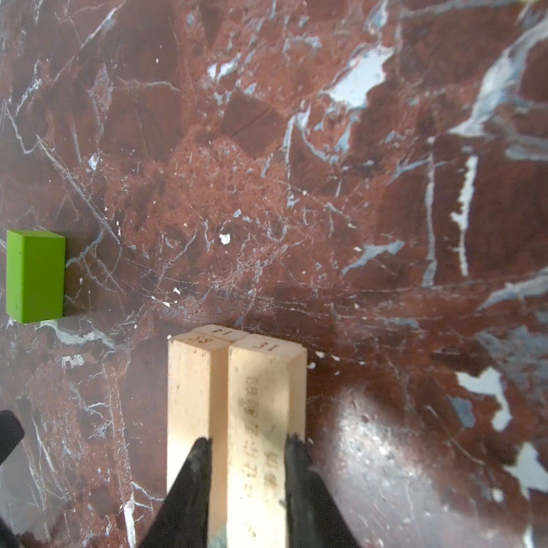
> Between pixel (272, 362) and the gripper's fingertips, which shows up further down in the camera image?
the gripper's fingertips
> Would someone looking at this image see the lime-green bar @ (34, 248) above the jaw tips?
yes
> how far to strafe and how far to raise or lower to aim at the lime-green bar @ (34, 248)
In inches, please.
left 5.8, then up 0.2
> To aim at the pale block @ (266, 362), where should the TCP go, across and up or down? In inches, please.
right 0.3, then up 0.6
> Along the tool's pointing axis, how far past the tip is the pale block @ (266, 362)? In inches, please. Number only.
0.8
